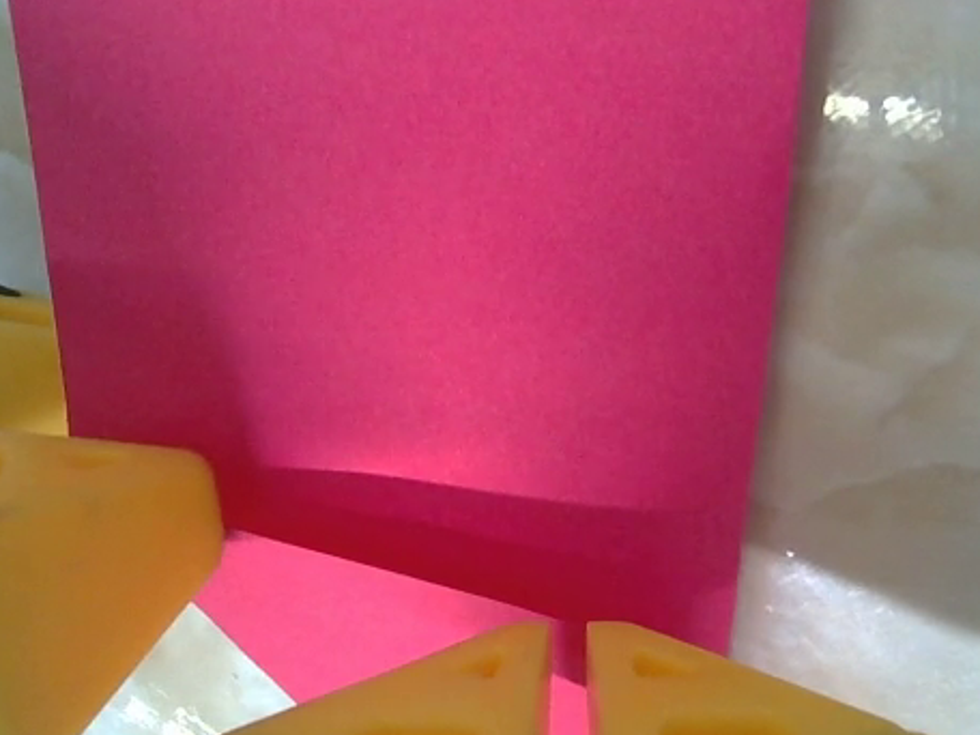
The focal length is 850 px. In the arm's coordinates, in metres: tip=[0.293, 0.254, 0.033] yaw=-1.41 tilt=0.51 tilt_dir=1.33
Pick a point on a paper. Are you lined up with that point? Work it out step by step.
Paper: pixel (409, 106)
Going straight down, the gripper lands at: (622, 600)
Error right in the picture ≈ -0.026 m
Error up in the picture ≈ 0.059 m
Picture right, in the arm's axes = (cos(yaw), sin(yaw)) = (cos(-1.41), sin(-1.41)) = (0.160, -0.987)
Picture up, in the arm's axes = (-sin(yaw), cos(yaw)) = (0.987, 0.160)
Move = error right · picture right + error up · picture up = -0.026 · (0.160, -0.987) + 0.059 · (0.987, 0.160) = (0.054, 0.035) m
Goal = tip + move = (0.293, 0.254) + (0.054, 0.035) = (0.347, 0.289) m
Distance to move = √(0.054² + 0.035²) = 0.064 m
Lined up (within 0.02 m)? 0.064 ≥ 0.02, so no
